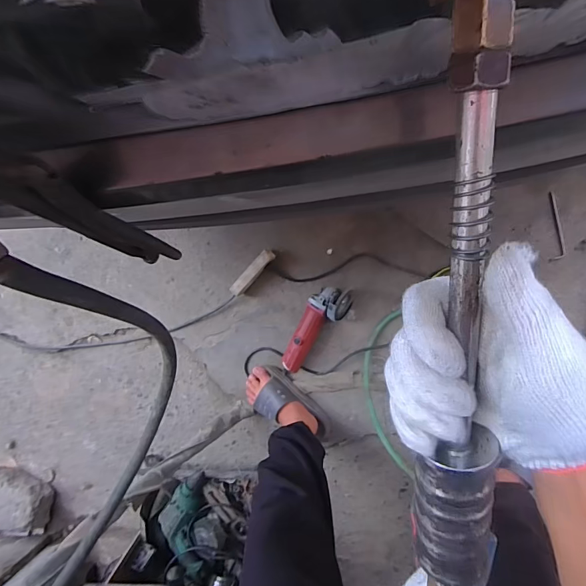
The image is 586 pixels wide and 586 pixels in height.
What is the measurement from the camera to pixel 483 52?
132 mm

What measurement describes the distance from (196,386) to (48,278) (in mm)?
937

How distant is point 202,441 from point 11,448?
0.749 metres

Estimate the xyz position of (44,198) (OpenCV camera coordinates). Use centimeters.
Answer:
(-16.8, -6.6, 28.3)

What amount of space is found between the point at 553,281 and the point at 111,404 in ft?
4.407

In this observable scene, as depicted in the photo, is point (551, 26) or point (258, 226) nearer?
point (551, 26)

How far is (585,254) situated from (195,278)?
3.543 feet

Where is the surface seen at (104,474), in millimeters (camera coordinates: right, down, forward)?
(-599, 588, 1319)

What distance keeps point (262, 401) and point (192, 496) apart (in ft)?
1.034

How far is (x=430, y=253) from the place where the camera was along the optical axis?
0.999 m

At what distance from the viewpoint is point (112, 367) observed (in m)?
1.250

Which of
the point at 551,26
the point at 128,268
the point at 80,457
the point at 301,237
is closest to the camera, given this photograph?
the point at 551,26

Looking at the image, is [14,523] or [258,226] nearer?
[258,226]

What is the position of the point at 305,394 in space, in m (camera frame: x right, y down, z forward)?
(0.043, 0.293, 1.110)

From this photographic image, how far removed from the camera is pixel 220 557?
1064 millimetres

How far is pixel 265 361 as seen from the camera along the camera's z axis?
110.2 cm

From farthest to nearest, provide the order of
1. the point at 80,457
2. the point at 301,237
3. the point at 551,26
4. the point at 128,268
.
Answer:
the point at 80,457
the point at 128,268
the point at 301,237
the point at 551,26

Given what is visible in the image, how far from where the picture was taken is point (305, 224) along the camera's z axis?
1.042 meters

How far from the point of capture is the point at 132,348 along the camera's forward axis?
1.236 meters

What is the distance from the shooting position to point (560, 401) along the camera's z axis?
155 millimetres

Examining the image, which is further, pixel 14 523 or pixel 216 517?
pixel 14 523

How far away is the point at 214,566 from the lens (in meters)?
1.107

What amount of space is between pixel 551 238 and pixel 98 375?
1379 millimetres
